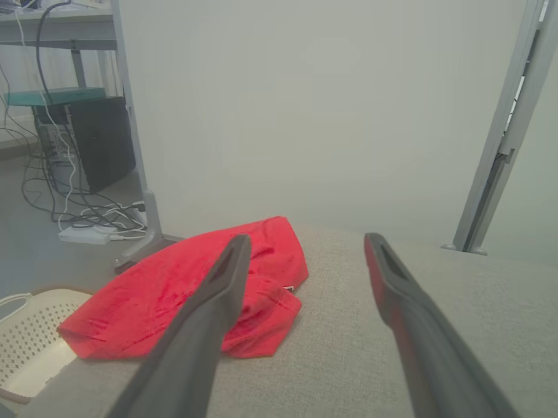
Tell me the distance between the surface at [51, 211] and the surface at [457, 113]. Give it in inches. Roughly is fine. Use a full sentence. -> The real-world distance between the surface at [51, 211] and the surface at [457, 113] is approximately 67 inches.
Give the depth of the surface at [329, 270] relative to the camera. Give it in inches. Roughly is fine. Use a full sentence. -> Looking through the camera, the surface at [329, 270] is about 15 inches away.
Find the distance between the surface at [50, 261] and the camera. Give it in inches. Roughly is fine. Use a full sentence. -> In this image, the depth of the surface at [50, 261] is roughly 42 inches.
How far apart, point to point, are the surface at [382, 108] and the surface at [50, 261]? Give it in inches. Roughly is fine. Use a full sentence. -> Between the surface at [382, 108] and the surface at [50, 261], the distance is 48 inches.
Can you tell how far the surface at [457, 113] is from the camera? Give it in inches. Roughly is fine. Use a full sentence. -> The camera is separated from the surface at [457, 113] by 24 inches.
The surface at [51, 211] vs the surface at [63, 244]: is the first one nearer the camera? -> no
What distance separates the surface at [382, 108] from the camera? Give it in inches. Roughly is fine. Use a full sentence. -> As far as I can tell, the surface at [382, 108] is 26 inches from the camera.
